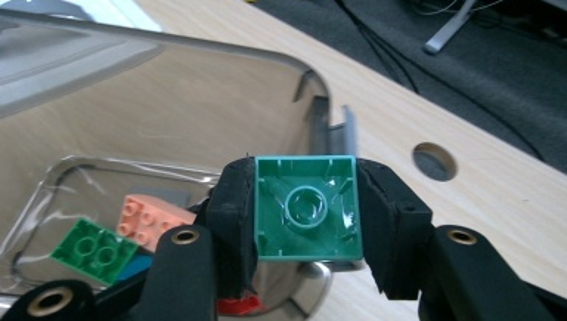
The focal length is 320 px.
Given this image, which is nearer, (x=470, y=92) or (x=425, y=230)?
(x=425, y=230)

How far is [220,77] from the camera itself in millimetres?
223

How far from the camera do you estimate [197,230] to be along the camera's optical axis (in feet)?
0.231

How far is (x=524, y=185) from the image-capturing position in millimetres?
344

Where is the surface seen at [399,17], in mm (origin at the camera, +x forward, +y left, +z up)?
(1733, -622, 769)

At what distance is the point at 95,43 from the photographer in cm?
21.0

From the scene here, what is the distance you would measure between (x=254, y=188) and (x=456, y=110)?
150.4cm

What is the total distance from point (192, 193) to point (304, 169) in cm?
19.9

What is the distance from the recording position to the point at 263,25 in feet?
1.437

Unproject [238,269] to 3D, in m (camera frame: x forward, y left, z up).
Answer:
(0.075, 0.011, -0.026)

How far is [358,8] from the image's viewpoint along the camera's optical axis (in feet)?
5.644

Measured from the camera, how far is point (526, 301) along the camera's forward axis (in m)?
0.051

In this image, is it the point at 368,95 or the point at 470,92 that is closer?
the point at 368,95

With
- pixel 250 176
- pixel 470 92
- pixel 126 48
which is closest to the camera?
pixel 250 176

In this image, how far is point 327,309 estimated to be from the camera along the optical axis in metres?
0.245

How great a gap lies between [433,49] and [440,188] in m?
1.465

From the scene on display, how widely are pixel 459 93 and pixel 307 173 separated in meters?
1.579

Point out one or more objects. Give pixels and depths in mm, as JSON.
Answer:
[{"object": "green brick", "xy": [307, 207], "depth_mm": 98}, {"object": "salmon brick", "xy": [152, 218], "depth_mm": 237}]
